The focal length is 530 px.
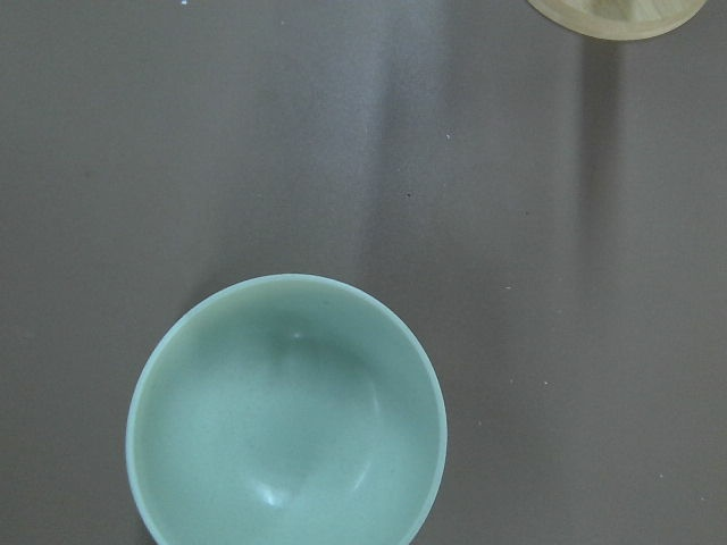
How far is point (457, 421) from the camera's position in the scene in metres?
0.281

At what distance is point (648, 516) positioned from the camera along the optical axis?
0.905 ft

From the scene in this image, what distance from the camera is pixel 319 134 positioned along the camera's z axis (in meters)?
0.309

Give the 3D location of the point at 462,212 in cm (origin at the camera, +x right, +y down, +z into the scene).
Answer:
(5.7, -3.4, 30.4)

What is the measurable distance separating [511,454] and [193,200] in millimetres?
223

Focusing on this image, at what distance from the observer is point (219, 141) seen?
305 mm

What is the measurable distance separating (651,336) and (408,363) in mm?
151

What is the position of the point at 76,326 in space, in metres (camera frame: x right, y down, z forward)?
(-0.154, 0.030, 0.281)

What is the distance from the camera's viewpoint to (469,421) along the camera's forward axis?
11.08 inches

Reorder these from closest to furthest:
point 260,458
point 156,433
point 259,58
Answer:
point 156,433, point 260,458, point 259,58

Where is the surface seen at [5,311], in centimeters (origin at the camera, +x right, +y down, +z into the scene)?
(-19.3, 2.2, 28.0)

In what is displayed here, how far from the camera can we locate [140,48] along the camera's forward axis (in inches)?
12.37

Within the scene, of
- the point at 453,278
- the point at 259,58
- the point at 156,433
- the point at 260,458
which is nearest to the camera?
the point at 156,433

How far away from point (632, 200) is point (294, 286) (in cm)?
20.8

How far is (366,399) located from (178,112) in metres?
0.196

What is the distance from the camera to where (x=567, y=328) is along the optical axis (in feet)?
0.963

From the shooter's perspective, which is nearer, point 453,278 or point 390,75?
point 453,278

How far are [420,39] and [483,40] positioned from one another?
0.039m

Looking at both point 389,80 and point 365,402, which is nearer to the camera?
point 365,402

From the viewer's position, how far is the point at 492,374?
287 millimetres

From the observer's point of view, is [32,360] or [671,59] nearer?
[32,360]

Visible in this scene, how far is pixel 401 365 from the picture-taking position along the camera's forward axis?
245mm

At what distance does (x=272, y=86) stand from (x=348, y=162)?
66mm
